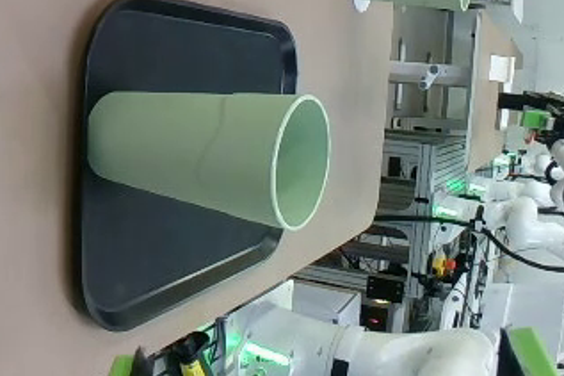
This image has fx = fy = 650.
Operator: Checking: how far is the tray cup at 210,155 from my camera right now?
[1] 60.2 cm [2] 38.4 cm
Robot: 2
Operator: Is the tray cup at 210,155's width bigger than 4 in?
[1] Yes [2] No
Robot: 2
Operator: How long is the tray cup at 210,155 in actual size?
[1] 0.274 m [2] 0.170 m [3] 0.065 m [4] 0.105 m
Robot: 2
